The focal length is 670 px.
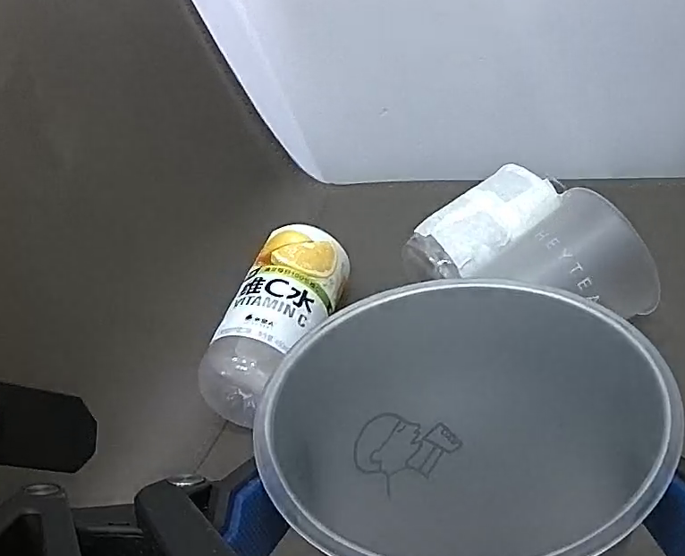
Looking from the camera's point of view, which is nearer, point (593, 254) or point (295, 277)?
point (593, 254)

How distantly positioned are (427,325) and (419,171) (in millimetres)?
427

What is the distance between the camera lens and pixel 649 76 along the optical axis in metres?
0.43

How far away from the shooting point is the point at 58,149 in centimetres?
37.3

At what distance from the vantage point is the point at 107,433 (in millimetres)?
366

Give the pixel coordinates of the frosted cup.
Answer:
(469, 465)

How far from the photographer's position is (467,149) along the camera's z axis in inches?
20.74

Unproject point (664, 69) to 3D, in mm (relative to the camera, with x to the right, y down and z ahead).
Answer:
(224, -153, 418)

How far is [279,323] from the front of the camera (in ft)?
1.25

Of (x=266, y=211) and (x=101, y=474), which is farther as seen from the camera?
(x=266, y=211)

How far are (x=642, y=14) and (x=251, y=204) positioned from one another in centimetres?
31.4

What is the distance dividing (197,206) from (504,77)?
24.3cm

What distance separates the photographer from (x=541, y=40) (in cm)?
44.2

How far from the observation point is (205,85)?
18.56 inches

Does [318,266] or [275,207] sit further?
[275,207]

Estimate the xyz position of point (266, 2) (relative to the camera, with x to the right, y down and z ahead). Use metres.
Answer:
(-0.068, -0.218, 0.499)

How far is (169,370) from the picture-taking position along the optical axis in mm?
406

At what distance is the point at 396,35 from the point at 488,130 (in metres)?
0.10
